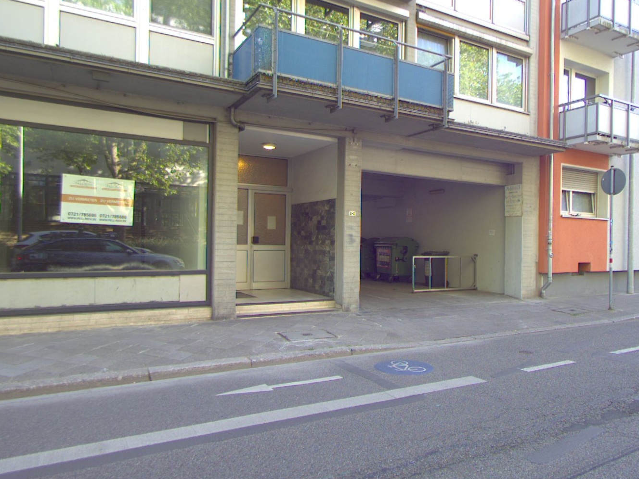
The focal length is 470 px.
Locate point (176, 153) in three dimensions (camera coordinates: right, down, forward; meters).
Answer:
(-2.79, -1.62, 9.47)

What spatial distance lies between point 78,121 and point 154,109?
114 cm

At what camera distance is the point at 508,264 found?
39.9 ft

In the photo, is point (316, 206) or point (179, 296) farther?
point (316, 206)

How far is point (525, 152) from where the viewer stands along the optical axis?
1194cm

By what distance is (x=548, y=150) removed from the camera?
11825 mm

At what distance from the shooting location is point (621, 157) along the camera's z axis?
44.9ft

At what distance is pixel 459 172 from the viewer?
11.6 m

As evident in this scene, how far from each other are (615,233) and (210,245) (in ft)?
38.8

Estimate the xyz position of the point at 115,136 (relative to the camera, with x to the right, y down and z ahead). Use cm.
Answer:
(-330, -160, 786)

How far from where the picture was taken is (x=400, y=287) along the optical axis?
12918mm

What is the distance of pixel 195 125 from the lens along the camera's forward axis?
26.7 ft

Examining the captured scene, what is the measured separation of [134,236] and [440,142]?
39.8 ft

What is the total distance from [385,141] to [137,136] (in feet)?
16.3

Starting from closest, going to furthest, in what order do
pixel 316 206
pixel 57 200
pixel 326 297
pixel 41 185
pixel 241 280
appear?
pixel 57 200
pixel 326 297
pixel 316 206
pixel 241 280
pixel 41 185

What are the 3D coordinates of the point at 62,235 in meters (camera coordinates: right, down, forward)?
(-10.33, -0.17, 19.63)

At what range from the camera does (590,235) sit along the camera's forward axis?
42.6ft

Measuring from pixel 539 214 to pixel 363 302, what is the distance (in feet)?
18.1

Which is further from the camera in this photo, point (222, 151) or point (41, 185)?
point (41, 185)

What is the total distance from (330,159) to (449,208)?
19.4 ft

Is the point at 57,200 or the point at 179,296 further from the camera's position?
the point at 179,296

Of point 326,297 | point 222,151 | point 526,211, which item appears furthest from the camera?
point 526,211

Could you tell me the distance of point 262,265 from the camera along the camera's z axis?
445 inches
